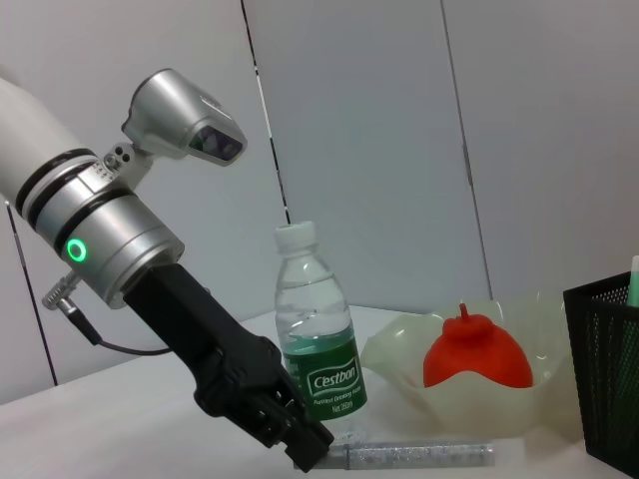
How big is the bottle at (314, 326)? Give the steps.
Actual size ≈ 14.8 cm
Opposite edges: (294, 224), (332, 418)
Apparent size = √((332 − 294)² + (418 − 224)²) = 198 px
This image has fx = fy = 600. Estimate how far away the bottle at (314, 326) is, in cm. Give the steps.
Distance from the camera = focal length × actual size ÷ apparent size = 600 × 14.8 ÷ 198 = 44.8 cm
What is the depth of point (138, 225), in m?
0.383
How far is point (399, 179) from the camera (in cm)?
79.0
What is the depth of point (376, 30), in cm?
75.9
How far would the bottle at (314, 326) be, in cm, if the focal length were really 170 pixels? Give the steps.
Distance from the camera = focal length × actual size ÷ apparent size = 170 × 14.8 ÷ 198 = 12.7 cm
